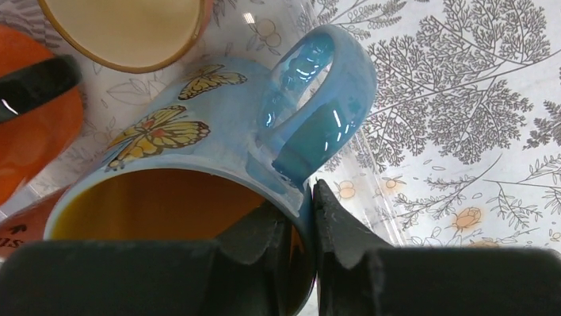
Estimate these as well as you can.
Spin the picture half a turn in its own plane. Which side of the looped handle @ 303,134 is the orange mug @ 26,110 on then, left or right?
Right
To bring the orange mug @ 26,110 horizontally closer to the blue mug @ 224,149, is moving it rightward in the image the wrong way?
No
